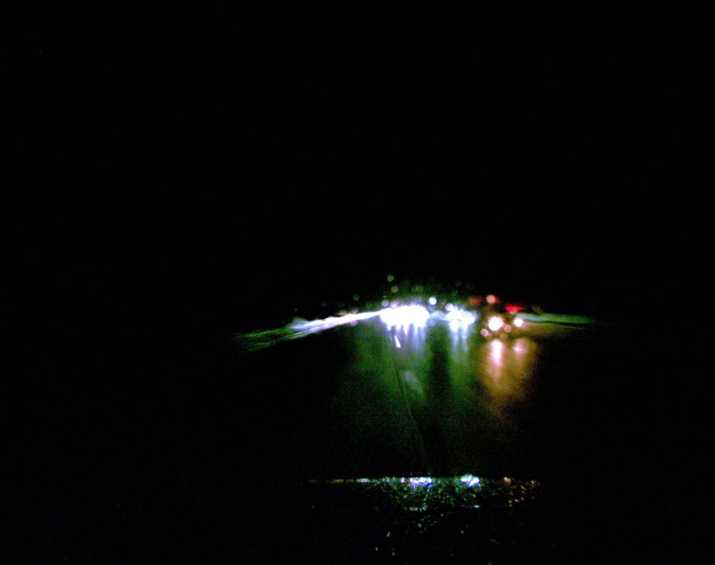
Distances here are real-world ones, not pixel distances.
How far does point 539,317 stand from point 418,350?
19.6 meters

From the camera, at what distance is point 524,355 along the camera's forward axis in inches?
409

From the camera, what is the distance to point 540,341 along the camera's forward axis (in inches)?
561

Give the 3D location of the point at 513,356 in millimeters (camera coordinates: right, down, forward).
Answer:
(5185, 2441, 10242)

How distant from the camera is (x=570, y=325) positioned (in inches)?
856

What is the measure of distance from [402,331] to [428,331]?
196cm

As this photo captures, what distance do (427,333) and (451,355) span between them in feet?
32.9

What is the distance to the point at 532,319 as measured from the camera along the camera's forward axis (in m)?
28.0

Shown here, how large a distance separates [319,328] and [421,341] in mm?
7543

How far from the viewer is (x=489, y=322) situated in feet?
61.4

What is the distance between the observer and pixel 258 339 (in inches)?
419

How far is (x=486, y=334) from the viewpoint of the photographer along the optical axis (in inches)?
739

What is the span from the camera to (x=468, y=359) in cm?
1018

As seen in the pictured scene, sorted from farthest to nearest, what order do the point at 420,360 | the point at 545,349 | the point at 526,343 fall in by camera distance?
the point at 526,343 > the point at 545,349 > the point at 420,360

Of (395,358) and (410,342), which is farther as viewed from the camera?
(410,342)

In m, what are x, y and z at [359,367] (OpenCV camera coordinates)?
(0.06, 2.47, 9.20)

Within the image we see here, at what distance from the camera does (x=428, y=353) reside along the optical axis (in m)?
11.8

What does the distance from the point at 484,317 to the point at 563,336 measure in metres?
4.47

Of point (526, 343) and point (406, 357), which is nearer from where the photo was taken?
point (406, 357)

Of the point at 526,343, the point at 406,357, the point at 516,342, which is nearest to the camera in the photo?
the point at 406,357

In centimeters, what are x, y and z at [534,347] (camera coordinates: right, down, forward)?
(710, 258, 1234)

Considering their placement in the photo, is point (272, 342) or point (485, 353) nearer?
point (485, 353)

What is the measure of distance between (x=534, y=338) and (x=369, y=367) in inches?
421
